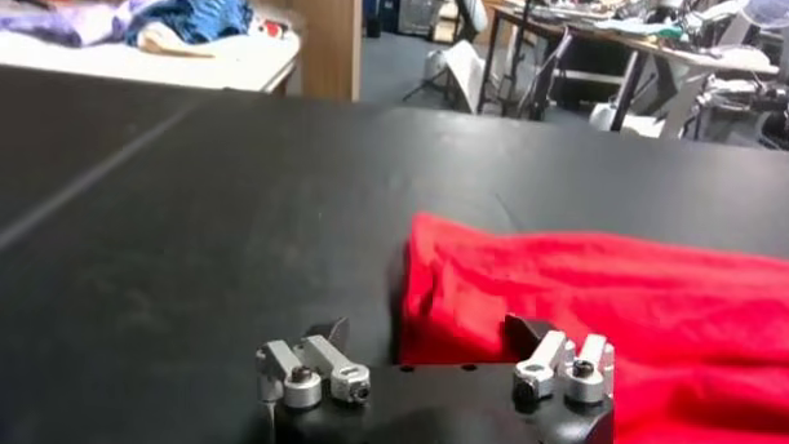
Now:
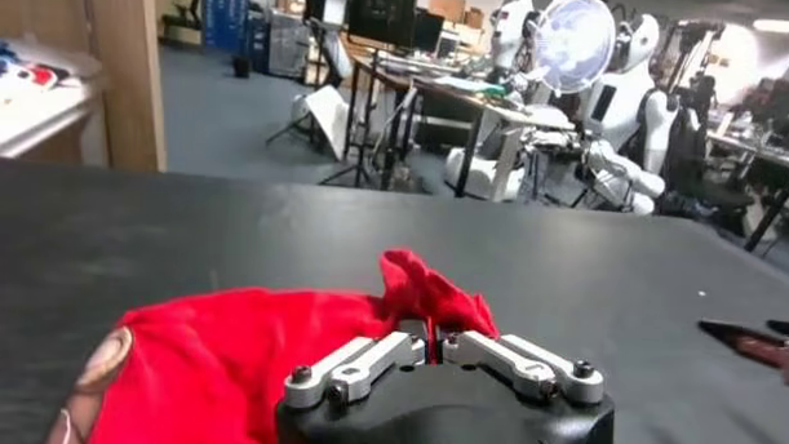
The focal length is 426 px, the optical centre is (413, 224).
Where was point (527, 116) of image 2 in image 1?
[716, 59]
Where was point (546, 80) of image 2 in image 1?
[746, 13]
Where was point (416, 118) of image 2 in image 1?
[555, 72]
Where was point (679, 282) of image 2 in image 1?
out of view
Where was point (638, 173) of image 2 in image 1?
out of view
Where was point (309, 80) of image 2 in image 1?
[437, 37]
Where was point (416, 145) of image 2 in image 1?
[552, 101]
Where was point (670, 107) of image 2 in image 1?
out of view
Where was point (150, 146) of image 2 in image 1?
[346, 94]
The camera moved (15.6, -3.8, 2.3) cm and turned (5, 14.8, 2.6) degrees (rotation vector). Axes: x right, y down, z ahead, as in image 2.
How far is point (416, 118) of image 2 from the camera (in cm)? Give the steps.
Match in image 1: (555, 72)
Lens distortion: small
Without the rotation = (555, 72) rotated by (-5, -14.8, -2.6) degrees = (432, 116)
Shift in x = 432 − 416 = 16 px
Pixels from centre = 432 − 413 = 19 px
Depth = (focal length × move right − pixels from centre × move ahead) / shift = (426 × 15.6 − 19 × 2.3) / 16 = (6645.6 − 43.7) / 16 = 6601.9 / 16 = 412.6 cm
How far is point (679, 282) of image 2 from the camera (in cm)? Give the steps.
Match in image 1: out of view, so can't triangulate
Estimated depth ≈ 57.7 cm
